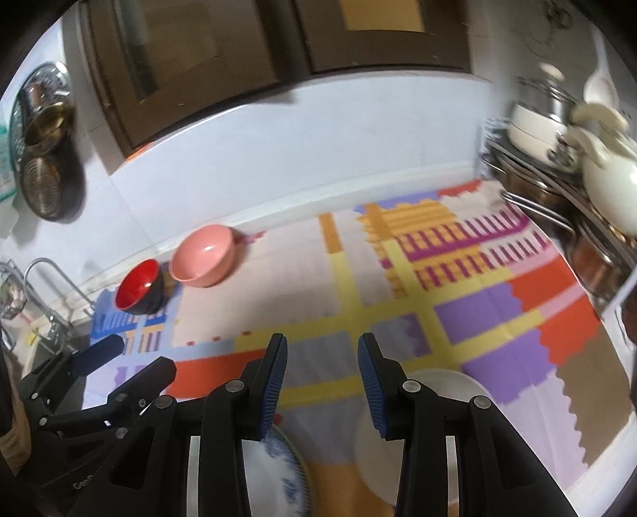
Would you say the spot at pixel (x=408, y=276) or the spot at pixel (x=471, y=202) is farther from the camera?
=> spot at pixel (x=471, y=202)
Looking at this photo, is the spot at pixel (x=453, y=177) or the spot at pixel (x=256, y=85) farther from where the picture was taken?
=> spot at pixel (x=453, y=177)
What depth does the camera see the spot at pixel (x=253, y=295) at in mm? Just the number.
=> 354
Need the closer of the spot at pixel (x=158, y=152) and the spot at pixel (x=371, y=396) to the camera.
=> spot at pixel (x=371, y=396)
How far is the spot at pixel (x=408, y=276) located from the spot at pixel (x=371, y=396) in mm? Just the number.
=> 259
